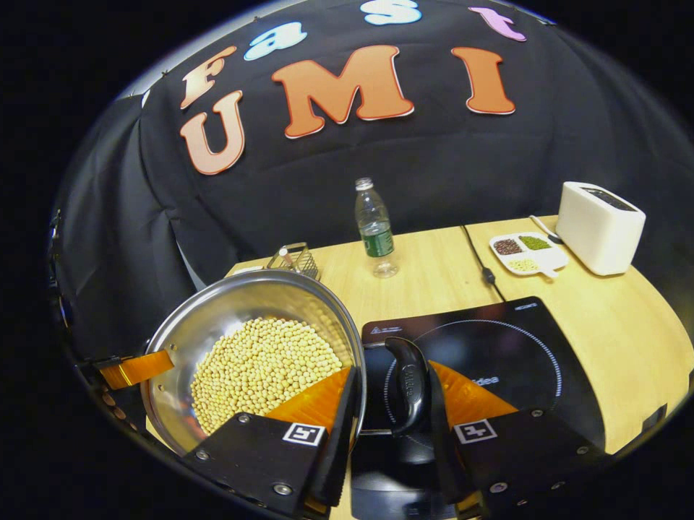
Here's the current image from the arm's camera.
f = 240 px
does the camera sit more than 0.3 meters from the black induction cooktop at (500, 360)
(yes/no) no
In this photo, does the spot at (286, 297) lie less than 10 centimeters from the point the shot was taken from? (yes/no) no
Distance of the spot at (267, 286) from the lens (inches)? Around 9.6 inches.
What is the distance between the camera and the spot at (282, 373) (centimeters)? Approximately 19.9 centimeters.
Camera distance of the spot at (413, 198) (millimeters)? It's about 639 millimeters away.
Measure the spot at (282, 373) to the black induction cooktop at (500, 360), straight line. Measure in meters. Best guess: 0.237 meters.
